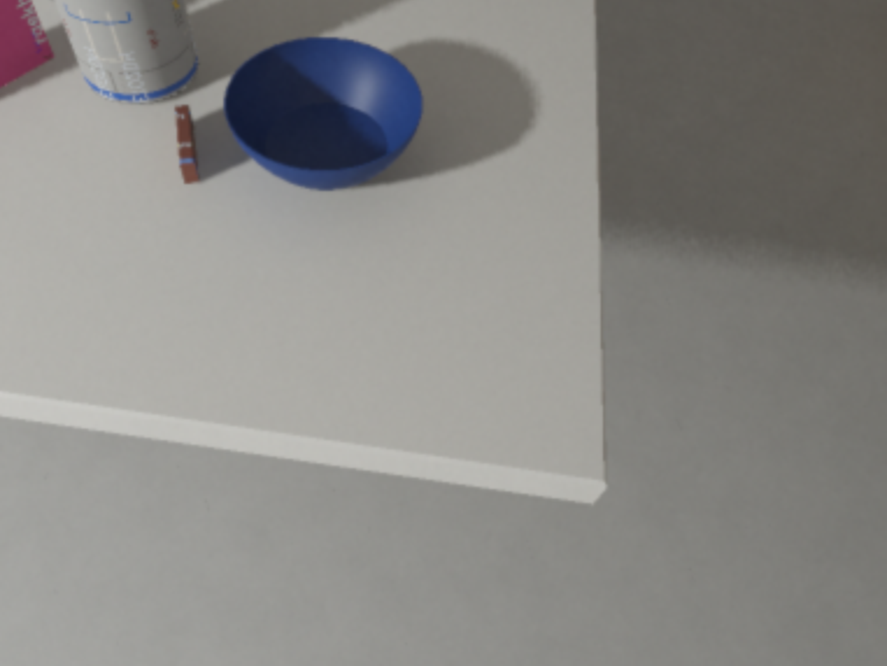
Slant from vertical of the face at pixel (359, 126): 89°
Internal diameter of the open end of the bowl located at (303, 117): 11 centimeters
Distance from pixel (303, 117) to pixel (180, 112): 8 centimeters
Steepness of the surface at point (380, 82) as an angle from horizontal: 62°
